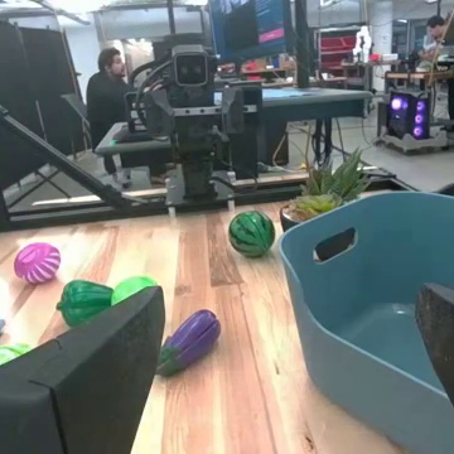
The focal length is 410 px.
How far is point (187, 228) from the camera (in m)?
0.67
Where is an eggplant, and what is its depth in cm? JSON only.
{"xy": [188, 346], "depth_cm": 35.3}
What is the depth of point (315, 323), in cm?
27.6
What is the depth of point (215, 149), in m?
0.72
